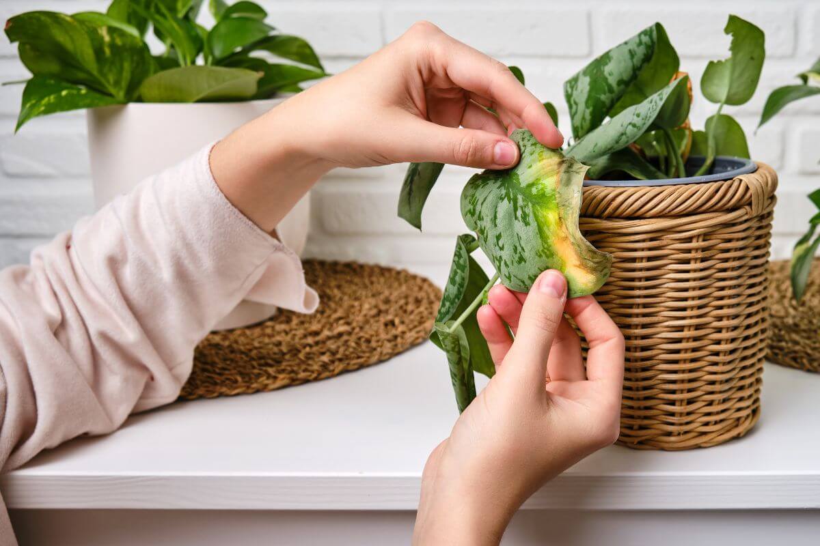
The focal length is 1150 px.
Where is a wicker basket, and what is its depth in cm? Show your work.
Position in the image: (686, 304)
Edges: (684, 185), (691, 446)
Span in pixels = sqrt((691 - 684)^2 + (446 - 185)^2) = 261 px
Real span: about 14.4 cm
Depth = focal length * real span / span in pixels = 1150 * 14.4 / 261 = 63.4 cm
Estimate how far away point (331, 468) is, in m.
0.660
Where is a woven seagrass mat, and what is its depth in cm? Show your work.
Position in the image: (320, 336)
Edges: (180, 395), (435, 287)
Span in pixels = sqrt((435 - 180)^2 + (395 - 287)^2) = 277 px
Real span: about 20.8 cm
Depth = focal length * real span / span in pixels = 1150 * 20.8 / 277 = 86.4 cm
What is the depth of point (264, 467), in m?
0.664
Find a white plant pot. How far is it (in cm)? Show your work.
Position in the image: (169, 145)
Edges: (102, 107), (300, 254)
Span in pixels = sqrt((300 - 102)^2 + (254 - 107)^2) = 247 px
Real span: about 18.2 cm
Depth = focal length * real span / span in pixels = 1150 * 18.2 / 247 = 84.7 cm
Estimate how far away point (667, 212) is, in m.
0.611
